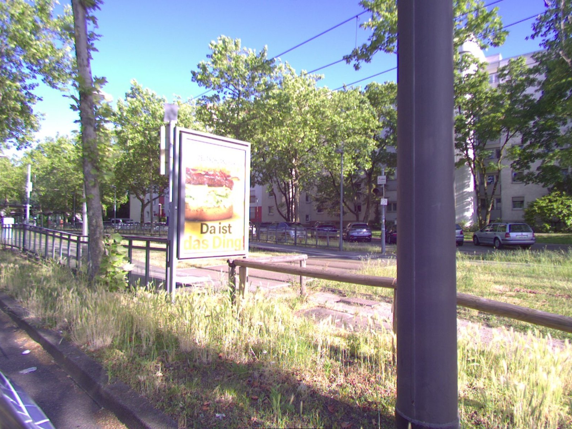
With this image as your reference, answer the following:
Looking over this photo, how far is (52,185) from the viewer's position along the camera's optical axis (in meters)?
55.5

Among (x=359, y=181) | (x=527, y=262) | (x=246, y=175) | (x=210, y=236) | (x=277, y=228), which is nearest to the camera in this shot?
(x=210, y=236)

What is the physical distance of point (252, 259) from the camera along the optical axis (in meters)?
5.08

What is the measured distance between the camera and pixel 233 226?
6078 mm

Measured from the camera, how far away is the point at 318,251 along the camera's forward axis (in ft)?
53.4

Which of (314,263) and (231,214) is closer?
(231,214)

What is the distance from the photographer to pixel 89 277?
763cm

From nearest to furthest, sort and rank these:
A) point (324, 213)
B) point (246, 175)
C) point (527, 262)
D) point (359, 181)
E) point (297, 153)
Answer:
point (246, 175)
point (527, 262)
point (297, 153)
point (359, 181)
point (324, 213)

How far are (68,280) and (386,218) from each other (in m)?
42.3

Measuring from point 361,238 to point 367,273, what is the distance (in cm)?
1698

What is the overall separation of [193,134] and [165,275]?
15.7 ft

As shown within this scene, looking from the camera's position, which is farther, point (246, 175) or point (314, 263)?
point (314, 263)

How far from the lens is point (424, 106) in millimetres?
1924

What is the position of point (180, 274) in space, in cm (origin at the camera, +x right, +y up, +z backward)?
(-281, -156, -955)

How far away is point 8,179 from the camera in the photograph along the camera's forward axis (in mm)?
64768

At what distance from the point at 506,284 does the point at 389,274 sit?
2.47 meters

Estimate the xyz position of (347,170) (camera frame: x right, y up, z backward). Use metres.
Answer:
(5.48, 3.82, -31.56)

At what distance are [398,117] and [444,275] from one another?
6979mm

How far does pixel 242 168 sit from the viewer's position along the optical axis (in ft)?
20.4

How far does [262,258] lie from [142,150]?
33.6 metres

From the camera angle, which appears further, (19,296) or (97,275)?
(97,275)

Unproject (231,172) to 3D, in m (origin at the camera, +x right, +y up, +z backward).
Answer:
(-0.93, 0.70, -6.05)

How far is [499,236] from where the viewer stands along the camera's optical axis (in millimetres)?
19216
